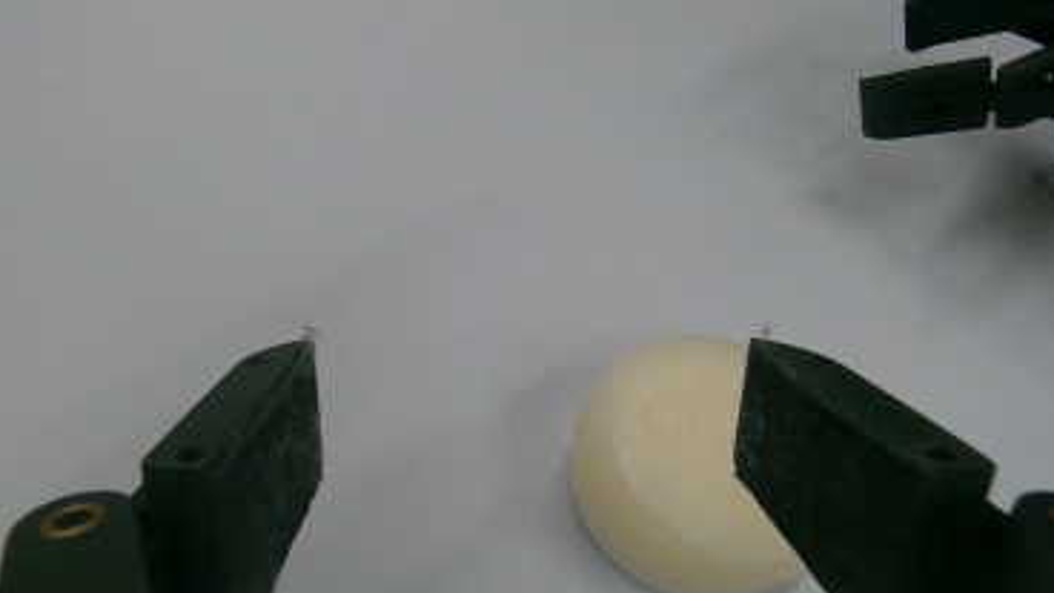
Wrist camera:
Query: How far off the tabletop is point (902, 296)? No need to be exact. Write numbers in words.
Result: Zero millimetres.
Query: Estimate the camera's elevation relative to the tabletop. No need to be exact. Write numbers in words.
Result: One hundred sixty-five millimetres.
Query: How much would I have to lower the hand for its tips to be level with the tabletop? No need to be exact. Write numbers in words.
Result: Seventy millimetres.
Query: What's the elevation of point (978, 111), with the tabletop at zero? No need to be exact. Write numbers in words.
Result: Forty-seven millimetres.
